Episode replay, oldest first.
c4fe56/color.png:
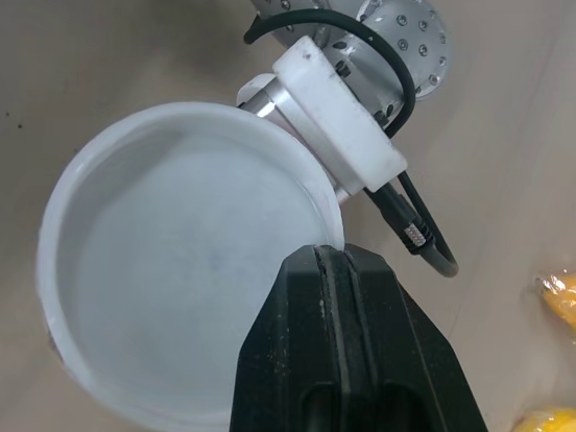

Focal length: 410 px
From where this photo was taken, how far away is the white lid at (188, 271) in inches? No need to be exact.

The estimated depth of the white lid at (188, 271) from the camera is 4 inches.

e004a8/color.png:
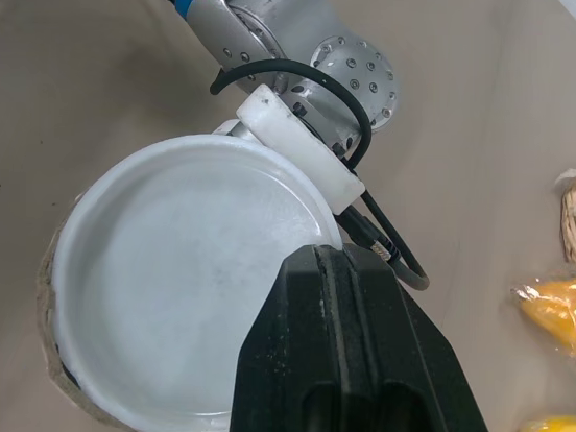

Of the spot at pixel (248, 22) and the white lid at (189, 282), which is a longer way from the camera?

Of the spot at pixel (248, 22) and the white lid at (189, 282), the one sitting further away is the spot at pixel (248, 22).

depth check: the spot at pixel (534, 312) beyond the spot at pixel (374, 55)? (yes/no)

yes

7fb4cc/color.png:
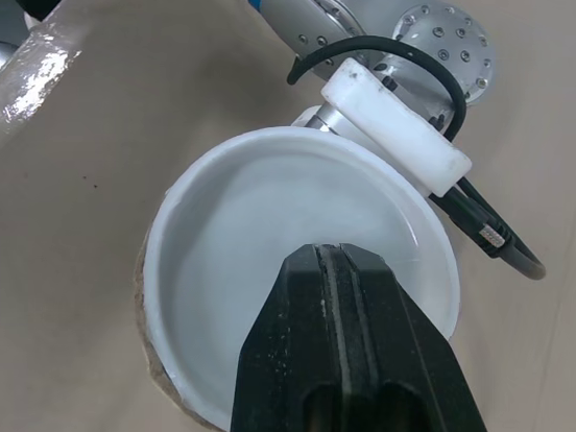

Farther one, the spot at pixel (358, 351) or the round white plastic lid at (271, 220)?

In this photo, of the spot at pixel (358, 351) and the round white plastic lid at (271, 220), the more distant one is the round white plastic lid at (271, 220).

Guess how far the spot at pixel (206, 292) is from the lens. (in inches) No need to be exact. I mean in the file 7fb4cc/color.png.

Measured from the camera, the spot at pixel (206, 292) is 4 inches away.

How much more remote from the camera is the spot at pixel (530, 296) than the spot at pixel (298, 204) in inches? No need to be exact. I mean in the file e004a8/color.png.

The depth offset of the spot at pixel (530, 296) relative to the spot at pixel (298, 204) is 9 inches.

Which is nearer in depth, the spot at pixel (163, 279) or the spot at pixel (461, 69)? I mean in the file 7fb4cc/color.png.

Checking the spot at pixel (163, 279) against the spot at pixel (461, 69), the one with less depth is the spot at pixel (163, 279).

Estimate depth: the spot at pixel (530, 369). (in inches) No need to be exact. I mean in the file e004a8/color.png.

The spot at pixel (530, 369) appears at a camera distance of 13 inches.

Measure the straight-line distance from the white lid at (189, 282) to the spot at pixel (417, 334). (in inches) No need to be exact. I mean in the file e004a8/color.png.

The segment joining the white lid at (189, 282) and the spot at pixel (417, 334) has a length of 2 inches.

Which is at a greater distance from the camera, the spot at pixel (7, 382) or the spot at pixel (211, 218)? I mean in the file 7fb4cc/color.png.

Of the two, the spot at pixel (7, 382) and the spot at pixel (211, 218), the farther is the spot at pixel (7, 382).

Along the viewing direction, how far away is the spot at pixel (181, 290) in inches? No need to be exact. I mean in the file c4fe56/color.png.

Relative to the camera, the spot at pixel (181, 290) sits at a depth of 4 inches.

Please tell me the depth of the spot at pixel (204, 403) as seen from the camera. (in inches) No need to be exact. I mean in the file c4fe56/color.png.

The camera sees the spot at pixel (204, 403) at a depth of 4 inches.

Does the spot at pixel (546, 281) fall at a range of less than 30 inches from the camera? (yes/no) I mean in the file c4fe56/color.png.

yes

